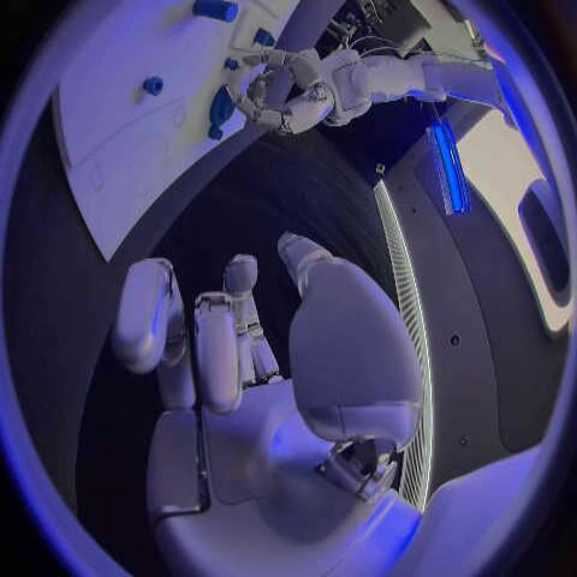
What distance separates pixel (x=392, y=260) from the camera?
215.1 centimetres
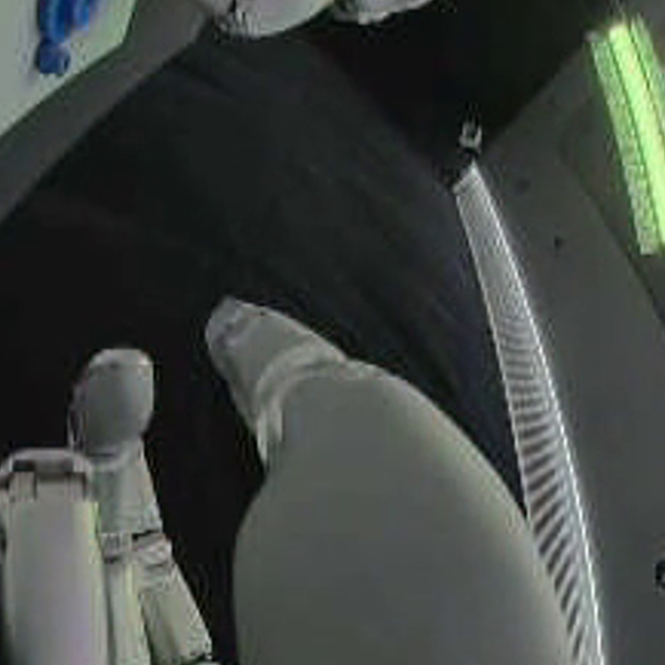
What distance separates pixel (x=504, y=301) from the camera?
273.6 centimetres
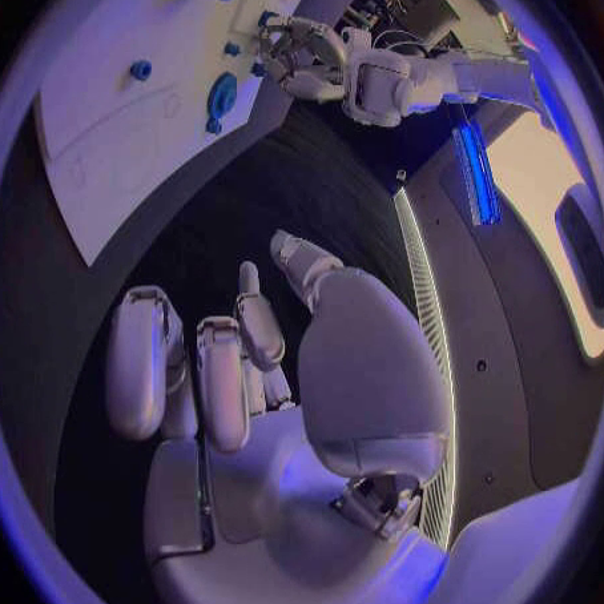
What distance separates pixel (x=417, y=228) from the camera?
236.5 centimetres
